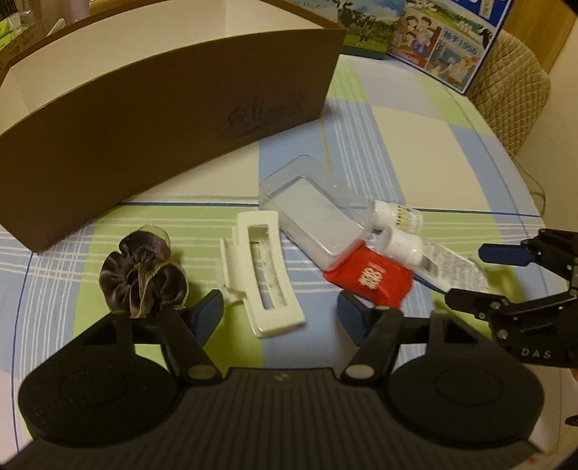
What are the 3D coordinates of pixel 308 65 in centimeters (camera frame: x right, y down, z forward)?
(2.3, -15.5, 21.7)

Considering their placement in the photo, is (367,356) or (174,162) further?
(174,162)

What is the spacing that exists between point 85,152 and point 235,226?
12.7cm

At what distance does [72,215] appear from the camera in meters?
0.177

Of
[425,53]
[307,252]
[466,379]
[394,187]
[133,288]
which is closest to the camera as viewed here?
[466,379]

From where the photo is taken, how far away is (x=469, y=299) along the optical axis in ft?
0.543

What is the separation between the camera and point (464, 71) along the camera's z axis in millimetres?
392

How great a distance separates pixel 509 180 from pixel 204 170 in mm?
455

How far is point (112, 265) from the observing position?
6.11 inches

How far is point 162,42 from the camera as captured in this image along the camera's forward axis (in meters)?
0.302

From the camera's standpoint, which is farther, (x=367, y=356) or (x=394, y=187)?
(x=394, y=187)

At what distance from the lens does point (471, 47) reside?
0.341 metres

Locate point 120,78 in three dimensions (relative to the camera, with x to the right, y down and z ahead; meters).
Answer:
(-0.101, -0.095, 0.125)

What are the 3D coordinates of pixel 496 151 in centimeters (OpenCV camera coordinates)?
(37.7, -14.3, 35.4)

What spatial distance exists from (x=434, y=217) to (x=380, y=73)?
30.5cm

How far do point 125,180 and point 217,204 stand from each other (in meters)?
0.083

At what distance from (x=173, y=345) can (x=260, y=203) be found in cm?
17.0

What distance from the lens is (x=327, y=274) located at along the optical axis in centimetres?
20.4

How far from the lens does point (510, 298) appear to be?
0.713 ft

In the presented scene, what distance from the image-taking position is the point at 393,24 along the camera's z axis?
0.358 meters

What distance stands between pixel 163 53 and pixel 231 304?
0.177m

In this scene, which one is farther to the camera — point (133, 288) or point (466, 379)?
point (133, 288)

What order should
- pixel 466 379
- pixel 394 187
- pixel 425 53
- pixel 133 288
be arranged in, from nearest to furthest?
pixel 466 379
pixel 133 288
pixel 394 187
pixel 425 53
